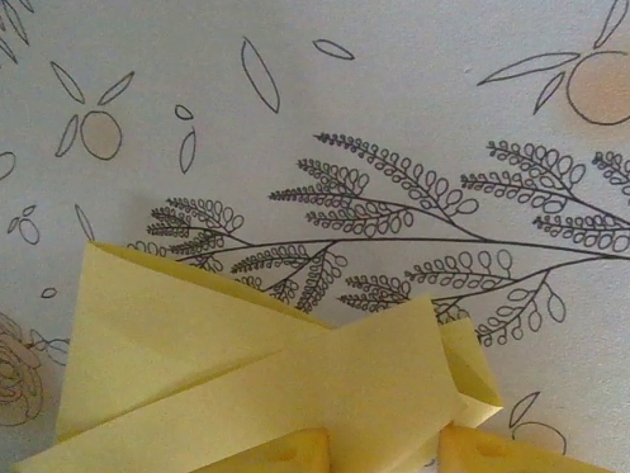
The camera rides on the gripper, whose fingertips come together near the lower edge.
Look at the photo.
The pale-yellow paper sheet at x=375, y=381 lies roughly 16 millimetres from the fingertips.
